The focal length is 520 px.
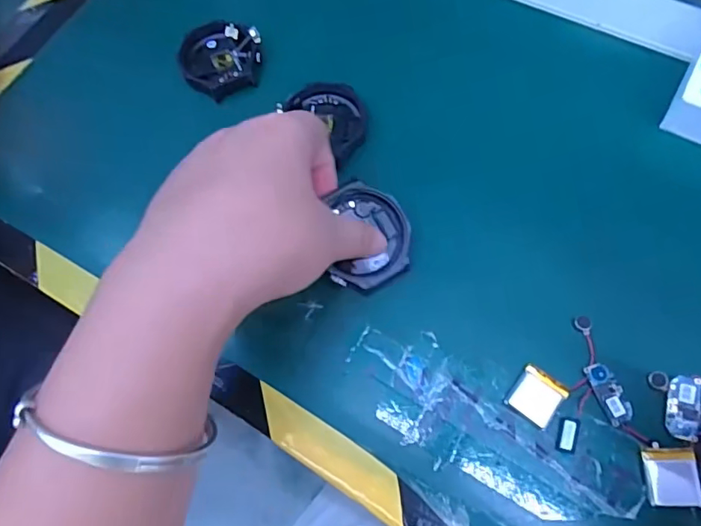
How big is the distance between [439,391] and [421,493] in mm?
46

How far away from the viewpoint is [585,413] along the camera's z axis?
9.34 inches

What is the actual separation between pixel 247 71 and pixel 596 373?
0.256m

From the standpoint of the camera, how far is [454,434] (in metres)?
0.240

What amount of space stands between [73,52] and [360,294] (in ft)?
0.885

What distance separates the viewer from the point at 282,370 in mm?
256

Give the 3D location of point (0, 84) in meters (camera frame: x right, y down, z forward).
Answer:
(-0.221, -0.113, 0.328)

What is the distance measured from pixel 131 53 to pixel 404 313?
0.284m

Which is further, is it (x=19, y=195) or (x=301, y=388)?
(x=19, y=195)

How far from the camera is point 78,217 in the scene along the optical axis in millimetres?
350

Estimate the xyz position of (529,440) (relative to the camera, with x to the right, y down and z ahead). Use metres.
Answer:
(0.081, 0.080, 0.236)

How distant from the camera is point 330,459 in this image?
239 mm

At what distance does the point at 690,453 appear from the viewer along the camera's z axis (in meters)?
0.226

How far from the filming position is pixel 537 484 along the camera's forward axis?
23.0 cm

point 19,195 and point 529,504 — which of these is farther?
point 19,195

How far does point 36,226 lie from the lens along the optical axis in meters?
0.326

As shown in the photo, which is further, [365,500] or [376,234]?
[376,234]

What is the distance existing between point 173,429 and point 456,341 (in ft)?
0.472

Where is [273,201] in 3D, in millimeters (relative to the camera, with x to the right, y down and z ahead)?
(-28, -22, 187)

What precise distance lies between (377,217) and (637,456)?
0.532 ft

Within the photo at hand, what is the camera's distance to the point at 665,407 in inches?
9.32
